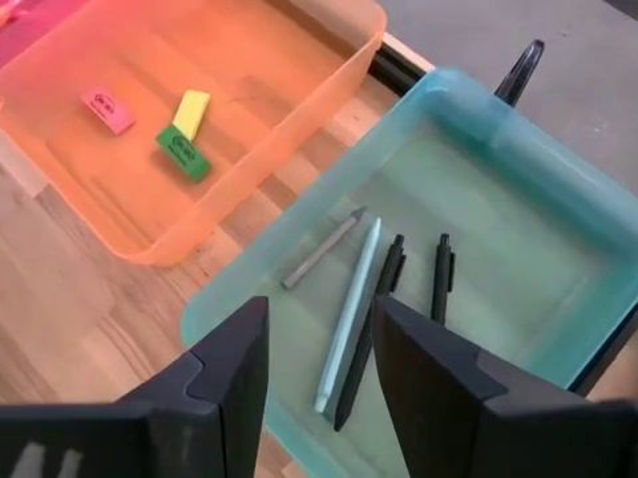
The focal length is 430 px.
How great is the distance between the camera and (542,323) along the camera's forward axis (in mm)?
322

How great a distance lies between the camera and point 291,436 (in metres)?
0.295

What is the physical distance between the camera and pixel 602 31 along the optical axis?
1467 millimetres

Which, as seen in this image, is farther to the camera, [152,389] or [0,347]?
[0,347]

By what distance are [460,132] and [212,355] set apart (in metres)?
0.320

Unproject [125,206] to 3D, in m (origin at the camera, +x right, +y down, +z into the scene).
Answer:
(-0.157, -0.027, 0.338)

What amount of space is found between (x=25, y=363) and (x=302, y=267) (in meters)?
0.218

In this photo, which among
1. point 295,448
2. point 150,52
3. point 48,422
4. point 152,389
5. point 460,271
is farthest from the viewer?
point 150,52

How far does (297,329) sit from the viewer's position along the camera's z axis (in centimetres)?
31.6

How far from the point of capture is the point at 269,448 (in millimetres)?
294

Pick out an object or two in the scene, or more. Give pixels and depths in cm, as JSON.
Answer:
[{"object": "orange bin", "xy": [251, 108], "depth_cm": 36.6}, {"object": "mint-green bin", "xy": [516, 252], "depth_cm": 33.6}]

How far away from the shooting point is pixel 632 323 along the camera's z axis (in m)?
0.302

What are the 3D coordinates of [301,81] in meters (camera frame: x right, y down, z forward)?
(-0.016, -0.137, 0.373)

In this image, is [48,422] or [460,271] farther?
[460,271]

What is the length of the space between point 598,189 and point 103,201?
364mm

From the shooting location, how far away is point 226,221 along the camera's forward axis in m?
0.338

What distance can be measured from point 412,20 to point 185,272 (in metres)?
1.426

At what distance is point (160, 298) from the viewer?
0.319 m
